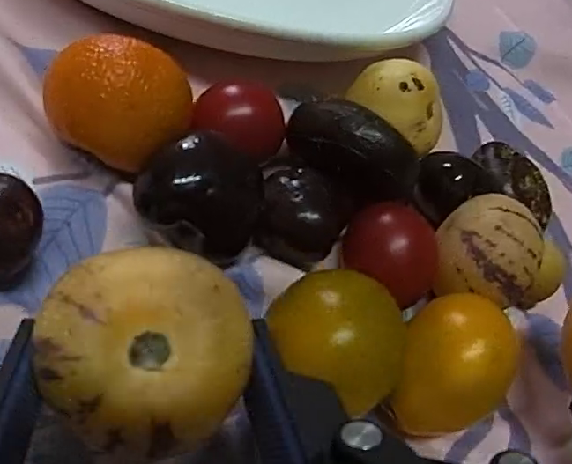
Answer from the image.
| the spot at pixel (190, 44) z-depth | 20.5 cm |
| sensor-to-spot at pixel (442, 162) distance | 19.2 cm |
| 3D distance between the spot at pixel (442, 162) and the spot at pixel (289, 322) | 9.9 cm |
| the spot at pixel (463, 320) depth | 14.2 cm |
